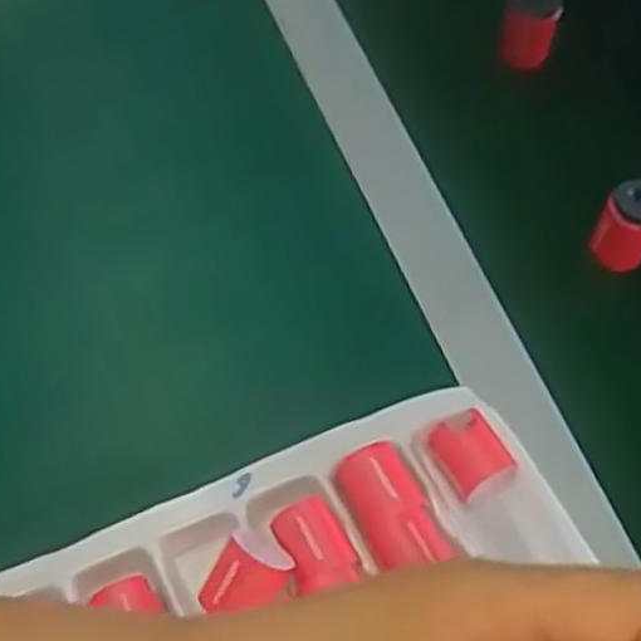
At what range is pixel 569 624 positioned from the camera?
22.1cm

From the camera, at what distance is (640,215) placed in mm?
543

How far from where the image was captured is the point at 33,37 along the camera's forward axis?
2.893 feet

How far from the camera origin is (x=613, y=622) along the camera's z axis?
0.220 meters

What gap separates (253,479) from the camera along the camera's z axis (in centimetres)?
44.5

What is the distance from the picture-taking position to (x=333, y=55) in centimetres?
102.7
